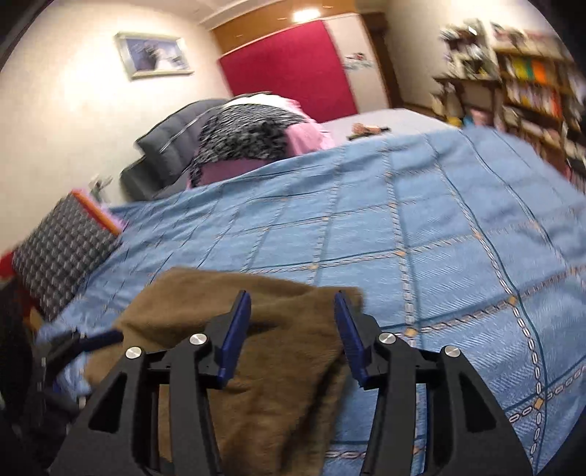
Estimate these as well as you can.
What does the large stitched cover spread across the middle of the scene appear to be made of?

It appears to be made of denim-like fabric.

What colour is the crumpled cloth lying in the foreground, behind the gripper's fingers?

The crumpled cloth is brown.

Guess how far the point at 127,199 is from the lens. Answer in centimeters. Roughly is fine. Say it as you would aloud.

one hundred twenty-four centimetres

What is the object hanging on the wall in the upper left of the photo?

A framed picture

